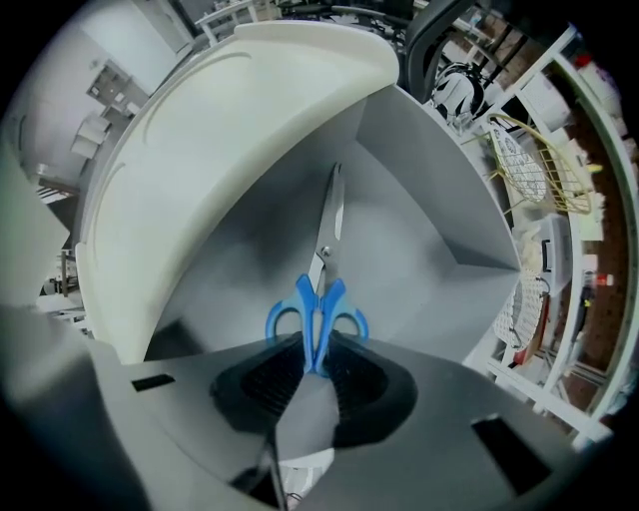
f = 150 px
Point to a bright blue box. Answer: I can't find the bright blue box in this picture.
Can you tell if the surface at (351, 182) is more than 200 mm away from the camera? Answer: no
Depth to the surface at (343, 302), please. Measure in millimeters. Use a full sentence. Answer: The surface at (343, 302) lies at roughly 99 mm from the camera.
